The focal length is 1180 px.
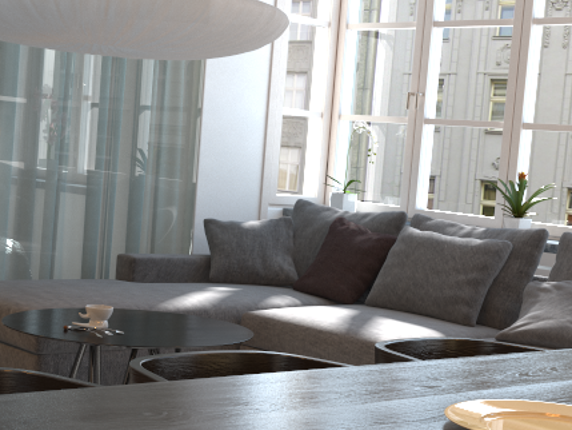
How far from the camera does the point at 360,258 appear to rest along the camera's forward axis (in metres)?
5.71

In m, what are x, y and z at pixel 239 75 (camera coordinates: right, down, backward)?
(-0.25, -0.77, -6.64)

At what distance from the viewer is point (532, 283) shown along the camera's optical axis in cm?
496

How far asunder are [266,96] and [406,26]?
0.89 metres

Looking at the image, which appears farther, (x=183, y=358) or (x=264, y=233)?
(x=264, y=233)

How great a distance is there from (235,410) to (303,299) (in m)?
3.76

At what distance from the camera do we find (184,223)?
21.3 feet

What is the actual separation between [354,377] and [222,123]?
441cm

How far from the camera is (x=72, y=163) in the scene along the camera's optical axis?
19.7 feet

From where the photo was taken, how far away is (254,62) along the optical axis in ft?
22.0

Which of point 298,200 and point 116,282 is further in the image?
point 298,200

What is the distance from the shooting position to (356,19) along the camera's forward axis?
44.0 meters

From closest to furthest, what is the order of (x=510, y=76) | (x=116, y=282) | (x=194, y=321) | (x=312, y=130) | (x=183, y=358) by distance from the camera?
(x=183, y=358)
(x=194, y=321)
(x=116, y=282)
(x=510, y=76)
(x=312, y=130)

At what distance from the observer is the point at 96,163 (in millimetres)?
6101

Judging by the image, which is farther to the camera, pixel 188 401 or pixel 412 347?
pixel 412 347

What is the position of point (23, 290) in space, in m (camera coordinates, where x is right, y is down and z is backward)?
(-1.12, 0.33, -5.16)

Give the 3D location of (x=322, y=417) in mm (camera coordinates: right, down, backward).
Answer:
(58, 328, -1899)

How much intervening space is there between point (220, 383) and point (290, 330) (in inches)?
114

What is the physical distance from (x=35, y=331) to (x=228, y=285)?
2177mm

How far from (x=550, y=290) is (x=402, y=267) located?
2.78ft

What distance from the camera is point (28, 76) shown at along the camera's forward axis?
5822mm

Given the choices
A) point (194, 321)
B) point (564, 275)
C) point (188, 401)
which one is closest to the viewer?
point (188, 401)

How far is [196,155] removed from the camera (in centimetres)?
650
